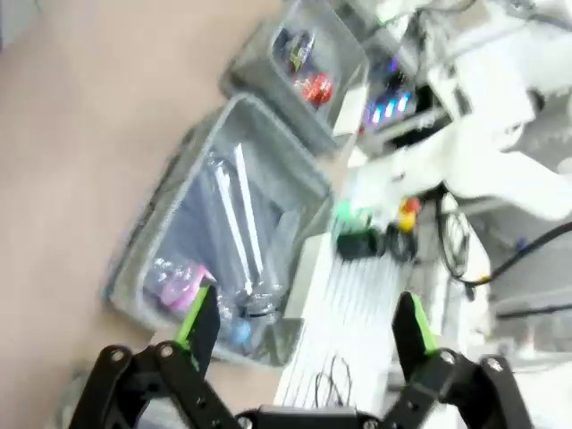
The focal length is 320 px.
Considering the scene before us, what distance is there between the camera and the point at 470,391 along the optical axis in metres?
0.08

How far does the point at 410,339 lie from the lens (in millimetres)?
114

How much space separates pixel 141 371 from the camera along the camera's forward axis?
87 millimetres

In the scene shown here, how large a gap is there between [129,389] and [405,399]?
8.0cm

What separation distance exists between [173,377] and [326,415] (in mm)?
43

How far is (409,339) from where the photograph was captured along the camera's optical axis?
0.373 feet

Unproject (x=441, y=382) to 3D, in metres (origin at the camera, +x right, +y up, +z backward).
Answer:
(0.047, -0.047, -0.078)

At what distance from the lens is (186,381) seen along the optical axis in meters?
0.08

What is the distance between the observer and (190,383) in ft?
0.26

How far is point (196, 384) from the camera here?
79mm

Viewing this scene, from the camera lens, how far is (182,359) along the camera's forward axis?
0.09 metres

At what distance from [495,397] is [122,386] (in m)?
0.11

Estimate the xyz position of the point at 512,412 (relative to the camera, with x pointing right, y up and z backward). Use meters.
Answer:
(0.064, -0.053, -0.061)

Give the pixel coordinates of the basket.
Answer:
[344,54]
